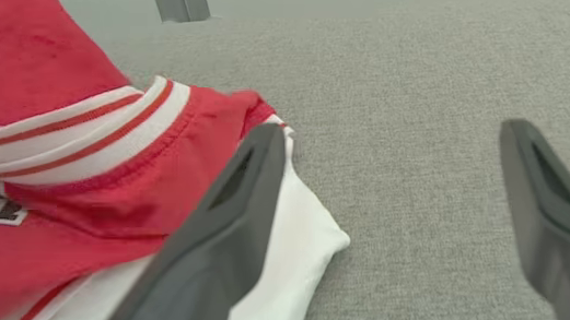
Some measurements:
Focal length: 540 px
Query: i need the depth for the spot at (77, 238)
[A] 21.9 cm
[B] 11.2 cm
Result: A
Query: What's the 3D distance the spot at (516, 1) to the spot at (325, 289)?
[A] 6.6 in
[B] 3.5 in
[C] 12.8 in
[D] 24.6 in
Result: C
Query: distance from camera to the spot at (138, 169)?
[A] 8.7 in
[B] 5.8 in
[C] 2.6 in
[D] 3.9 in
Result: A
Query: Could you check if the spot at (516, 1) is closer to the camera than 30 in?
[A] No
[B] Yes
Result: B
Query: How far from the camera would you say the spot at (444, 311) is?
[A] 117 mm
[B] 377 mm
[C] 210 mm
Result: C
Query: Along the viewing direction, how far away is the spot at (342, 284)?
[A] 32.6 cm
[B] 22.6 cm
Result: B
